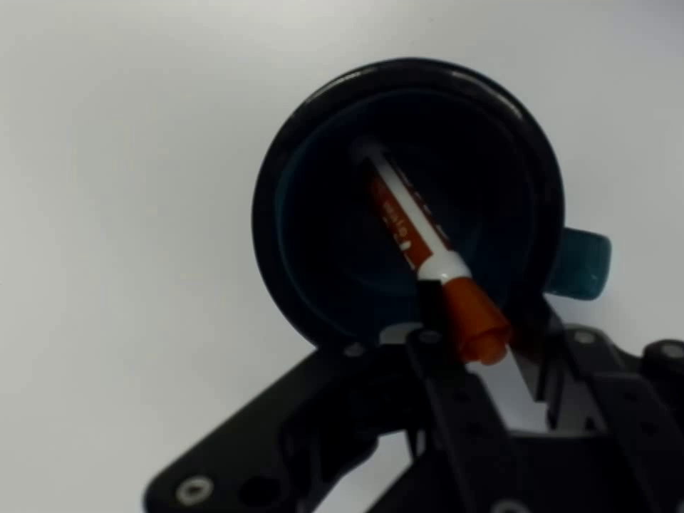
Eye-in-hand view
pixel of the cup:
x=264, y=206
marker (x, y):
x=410, y=210
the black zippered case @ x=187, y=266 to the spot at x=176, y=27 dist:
not visible
